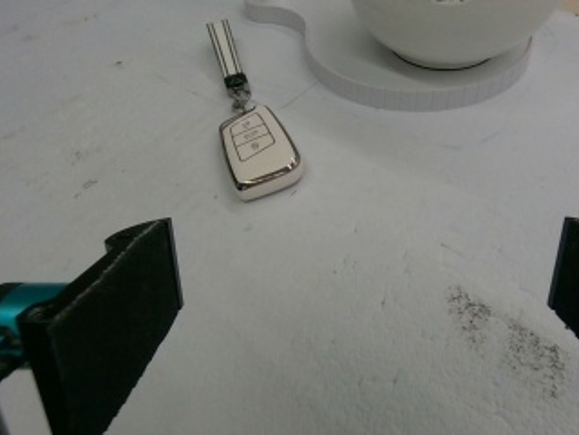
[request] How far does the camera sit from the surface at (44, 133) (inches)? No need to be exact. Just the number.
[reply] 11
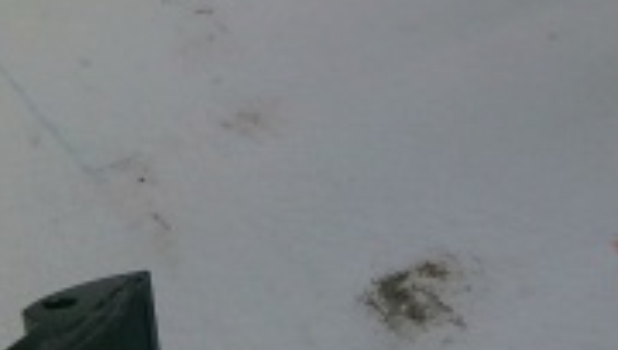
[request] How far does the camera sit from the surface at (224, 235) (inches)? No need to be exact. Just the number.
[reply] 7
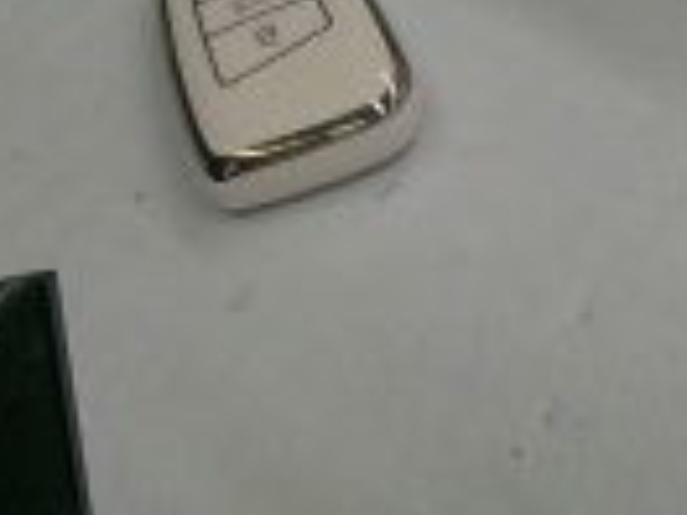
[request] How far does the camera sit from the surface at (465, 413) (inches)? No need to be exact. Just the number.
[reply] 7
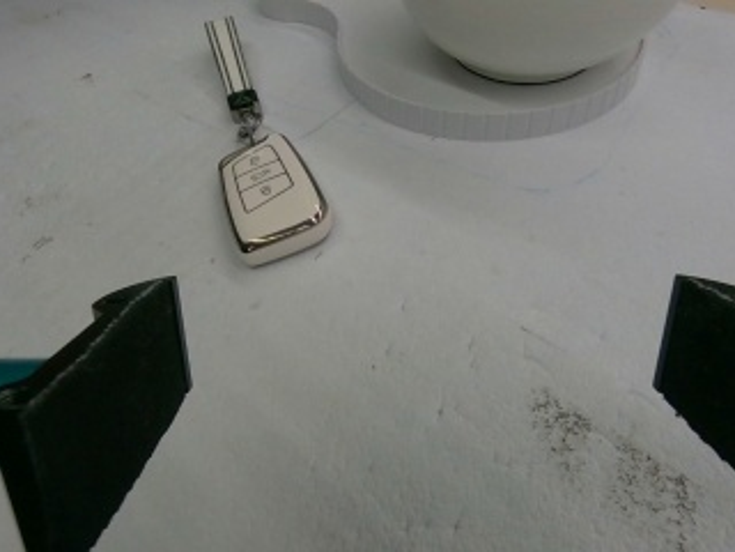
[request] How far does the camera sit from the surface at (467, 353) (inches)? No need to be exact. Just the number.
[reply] 7
